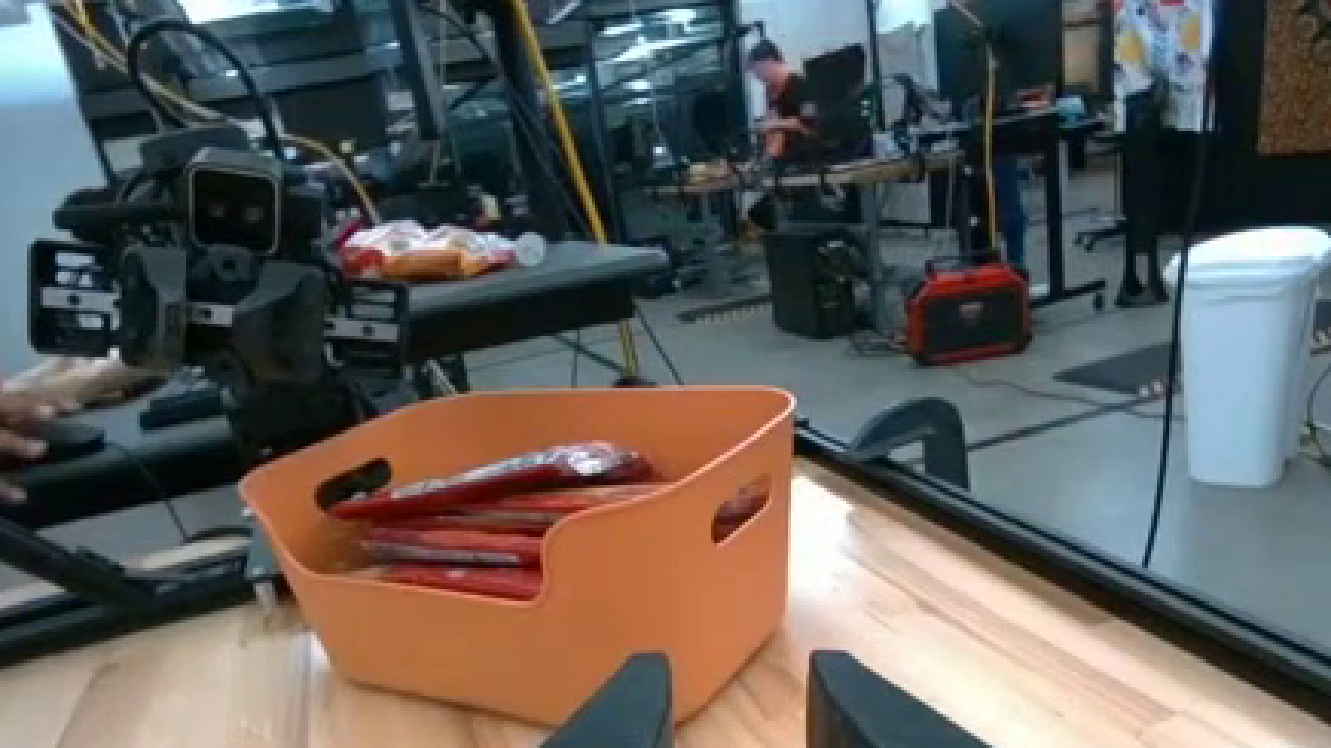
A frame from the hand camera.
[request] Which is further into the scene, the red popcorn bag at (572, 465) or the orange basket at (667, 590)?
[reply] the red popcorn bag
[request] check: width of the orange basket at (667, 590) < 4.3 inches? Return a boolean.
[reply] false
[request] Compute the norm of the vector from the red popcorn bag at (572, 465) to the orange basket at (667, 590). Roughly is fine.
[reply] about 12 centimeters
